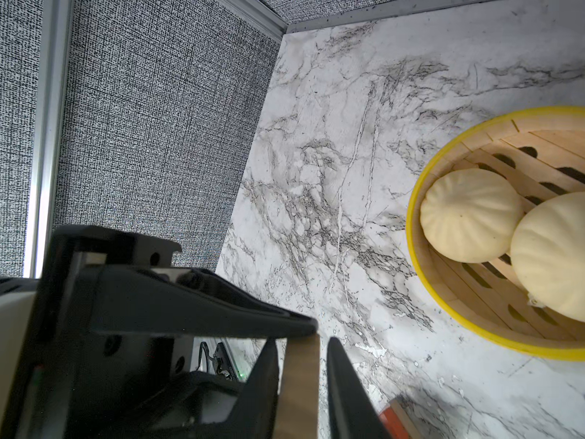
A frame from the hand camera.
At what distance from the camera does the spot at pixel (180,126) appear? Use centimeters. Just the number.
61.5
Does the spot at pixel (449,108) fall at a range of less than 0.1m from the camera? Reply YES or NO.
NO
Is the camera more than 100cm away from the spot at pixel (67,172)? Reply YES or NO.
NO
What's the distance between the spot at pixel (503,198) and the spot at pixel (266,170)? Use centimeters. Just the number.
46.4
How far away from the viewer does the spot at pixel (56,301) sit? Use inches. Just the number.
3.8
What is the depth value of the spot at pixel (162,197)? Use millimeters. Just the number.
664
